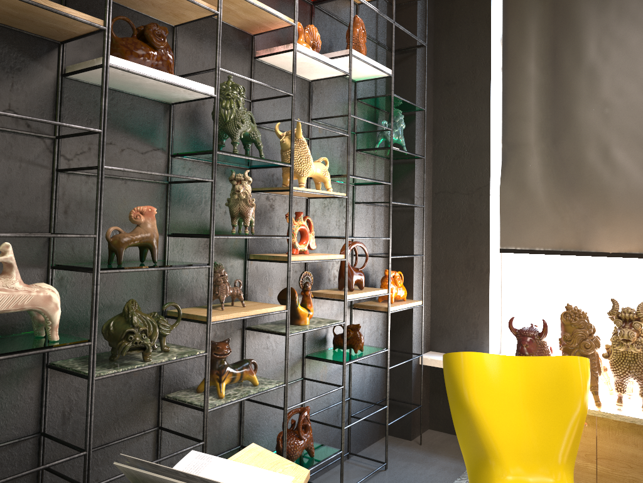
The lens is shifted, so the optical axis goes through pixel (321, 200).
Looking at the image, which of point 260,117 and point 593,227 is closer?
point 260,117

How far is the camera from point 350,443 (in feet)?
11.5

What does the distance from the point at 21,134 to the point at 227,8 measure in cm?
106

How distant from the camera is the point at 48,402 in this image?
1898mm

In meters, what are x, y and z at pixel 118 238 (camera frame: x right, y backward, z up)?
(-0.71, -1.95, -0.13)

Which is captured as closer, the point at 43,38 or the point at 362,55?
the point at 43,38

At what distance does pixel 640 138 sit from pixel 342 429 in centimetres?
247

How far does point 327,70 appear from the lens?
2.99 meters

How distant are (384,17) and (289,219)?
5.04ft

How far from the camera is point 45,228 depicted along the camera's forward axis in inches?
75.1

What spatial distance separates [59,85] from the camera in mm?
1946

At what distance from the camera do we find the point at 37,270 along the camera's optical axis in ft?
6.18

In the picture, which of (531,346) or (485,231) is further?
(485,231)

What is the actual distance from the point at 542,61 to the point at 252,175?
2.25 m

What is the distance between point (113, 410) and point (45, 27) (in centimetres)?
140

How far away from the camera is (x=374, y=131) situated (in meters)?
3.51

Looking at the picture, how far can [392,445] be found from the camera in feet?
12.2

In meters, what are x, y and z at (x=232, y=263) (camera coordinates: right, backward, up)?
(-0.43, -2.65, -0.30)

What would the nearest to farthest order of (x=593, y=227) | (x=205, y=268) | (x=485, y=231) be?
(x=205, y=268)
(x=593, y=227)
(x=485, y=231)

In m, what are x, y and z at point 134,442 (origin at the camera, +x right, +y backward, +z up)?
(-0.74, -2.19, -0.95)

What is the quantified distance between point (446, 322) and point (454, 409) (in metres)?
1.54

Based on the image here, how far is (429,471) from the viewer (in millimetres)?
3325

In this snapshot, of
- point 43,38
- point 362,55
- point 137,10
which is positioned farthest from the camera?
point 362,55
